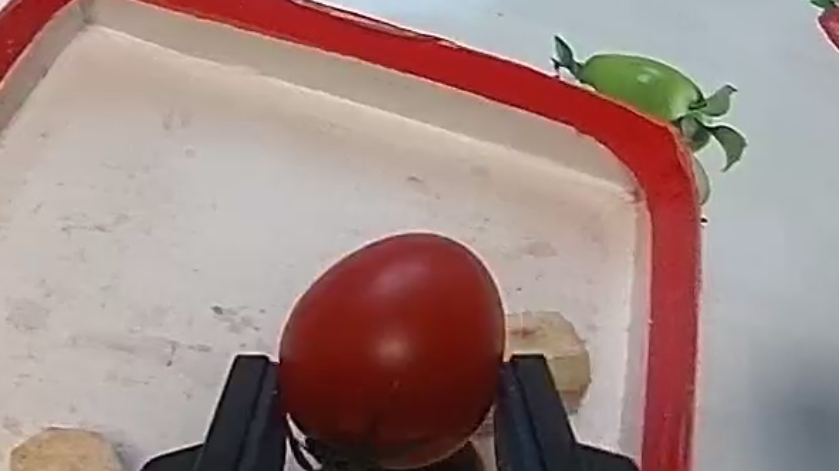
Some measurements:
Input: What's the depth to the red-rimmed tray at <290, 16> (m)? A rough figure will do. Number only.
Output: 0.26
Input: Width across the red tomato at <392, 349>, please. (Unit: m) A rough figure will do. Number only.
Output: 0.03
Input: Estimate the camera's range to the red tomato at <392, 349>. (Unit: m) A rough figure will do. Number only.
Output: 0.11
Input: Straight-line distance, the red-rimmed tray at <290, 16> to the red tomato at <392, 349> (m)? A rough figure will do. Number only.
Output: 0.17
